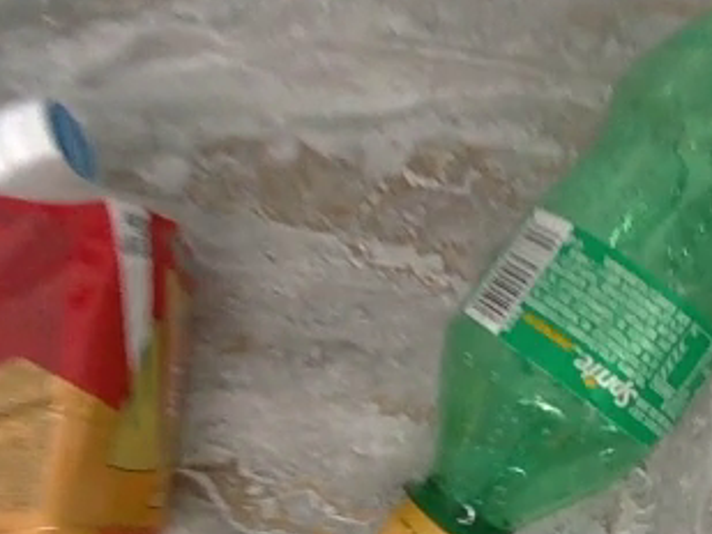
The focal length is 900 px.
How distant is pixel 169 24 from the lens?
1.047 ft

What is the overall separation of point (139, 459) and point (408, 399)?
7.5cm

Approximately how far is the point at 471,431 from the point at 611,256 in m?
0.05

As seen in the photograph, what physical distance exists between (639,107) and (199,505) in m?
0.16

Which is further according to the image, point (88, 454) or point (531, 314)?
point (88, 454)

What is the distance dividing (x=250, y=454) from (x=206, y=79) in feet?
0.41

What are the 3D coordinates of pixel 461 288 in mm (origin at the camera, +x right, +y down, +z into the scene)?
(32, 7, 266)

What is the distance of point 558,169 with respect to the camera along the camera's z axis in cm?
27.0

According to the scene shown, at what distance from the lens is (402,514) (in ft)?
0.72

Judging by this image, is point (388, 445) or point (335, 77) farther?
point (335, 77)

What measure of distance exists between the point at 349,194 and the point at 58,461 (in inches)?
4.55

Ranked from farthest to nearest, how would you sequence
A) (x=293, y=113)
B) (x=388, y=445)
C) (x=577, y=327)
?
(x=293, y=113)
(x=388, y=445)
(x=577, y=327)

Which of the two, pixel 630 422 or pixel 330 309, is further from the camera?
pixel 330 309

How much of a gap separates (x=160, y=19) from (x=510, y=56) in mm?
123

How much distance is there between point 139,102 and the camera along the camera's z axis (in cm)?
31.2

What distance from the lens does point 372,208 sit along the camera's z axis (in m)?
0.28

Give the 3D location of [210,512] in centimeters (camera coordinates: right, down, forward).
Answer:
(-4.1, 7.0, 26.3)

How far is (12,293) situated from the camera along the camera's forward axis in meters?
0.23

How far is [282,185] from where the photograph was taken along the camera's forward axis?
29.0cm

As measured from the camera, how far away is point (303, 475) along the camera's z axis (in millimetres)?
260

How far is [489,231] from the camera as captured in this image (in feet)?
0.88

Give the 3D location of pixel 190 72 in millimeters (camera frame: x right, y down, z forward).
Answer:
(-55, -65, 311)

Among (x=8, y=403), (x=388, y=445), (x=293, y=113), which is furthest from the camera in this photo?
(x=293, y=113)
